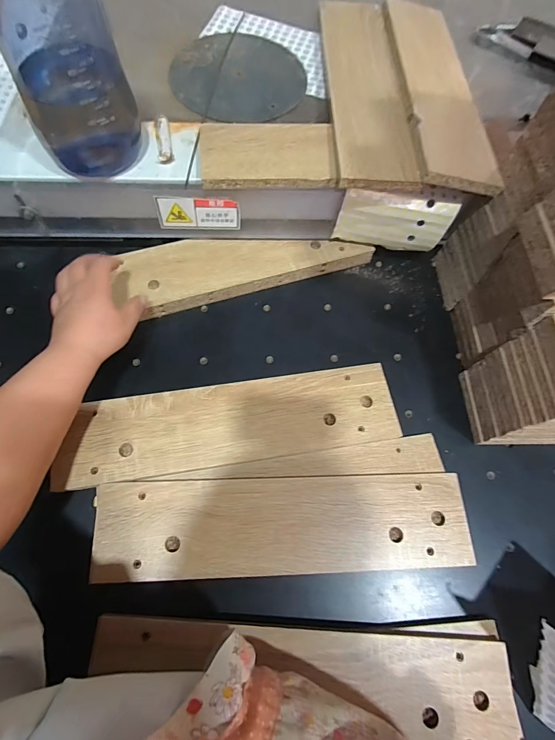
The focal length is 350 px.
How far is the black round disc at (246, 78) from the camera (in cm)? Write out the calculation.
Edge pixels: (168, 79), (307, 79)
Real span ≈ 18.6 cm
Span in the image = 307 - 168 = 139 px
Distance from the camera = focal length · real span / span in the image = 350 · 18.6 / 139 = 46.8 cm
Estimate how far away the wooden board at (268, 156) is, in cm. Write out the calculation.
Edge pixels: (199, 156), (335, 156)
Real span ≈ 15.8 cm
Span in the image = 335 - 199 = 136 px
Distance from the camera = focal length · real span / span in the image = 350 · 15.8 / 136 = 40.7 cm
